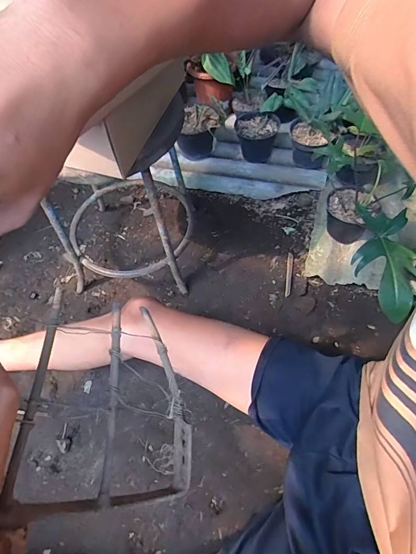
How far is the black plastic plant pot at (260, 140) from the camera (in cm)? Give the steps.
Edge pixels: (257, 111), (257, 163)
Real span ≈ 15.1 cm
Apparent span = 163 - 111 = 52 px
Focal length ≈ 360 px
Distance from the camera = focal length · real span / apparent span = 360 · 15.1 / 52 = 104.5 cm
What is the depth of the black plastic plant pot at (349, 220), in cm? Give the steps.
Edge pixels: (350, 187), (350, 244)
Real span ≈ 13.9 cm
Apparent span = 244 - 187 = 57 px
Distance from the camera = focal length · real span / apparent span = 360 · 13.9 / 57 = 87.8 cm
